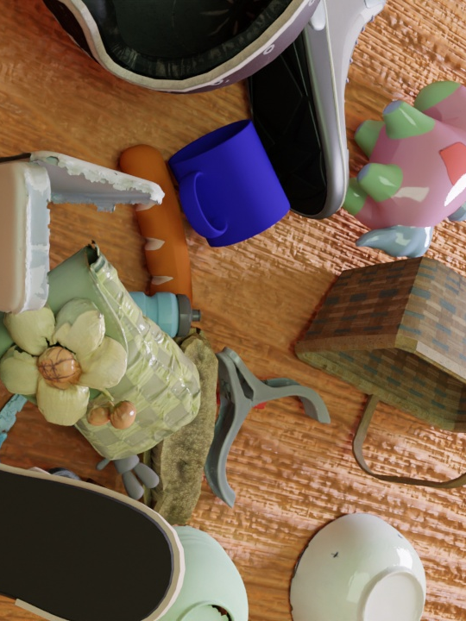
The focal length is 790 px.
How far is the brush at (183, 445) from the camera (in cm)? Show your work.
Edge pixels: (202, 332), (162, 516)
True size across the view: about 16.9 cm
Size in the image = sqrt((202 - 162)^2 + (516 - 332)^2) = 188 px
Depth = focal length * true size / size in the image = 790 * 16.9 / 188 = 71.0 cm
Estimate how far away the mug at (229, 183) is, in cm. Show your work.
Edge pixels: (203, 135), (250, 238)
True size across the view: about 9.8 cm
Size in the image = sqrt((250 - 203)^2 + (238 - 135)^2) = 113 px
Depth = focal length * true size / size in the image = 790 * 9.8 / 113 = 68.5 cm
